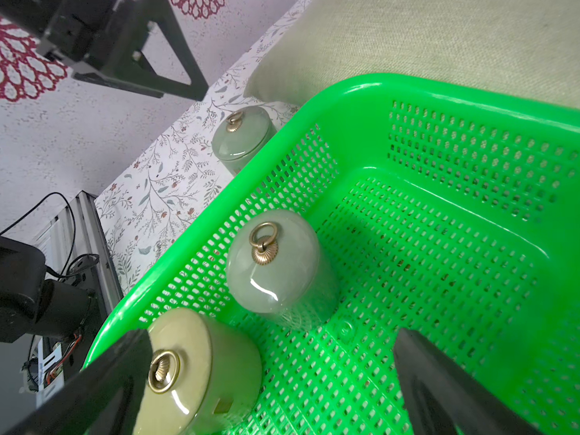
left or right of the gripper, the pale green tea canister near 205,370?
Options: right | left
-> left
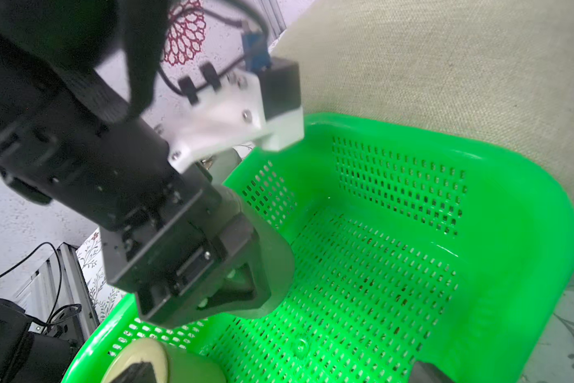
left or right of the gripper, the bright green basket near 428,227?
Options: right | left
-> right
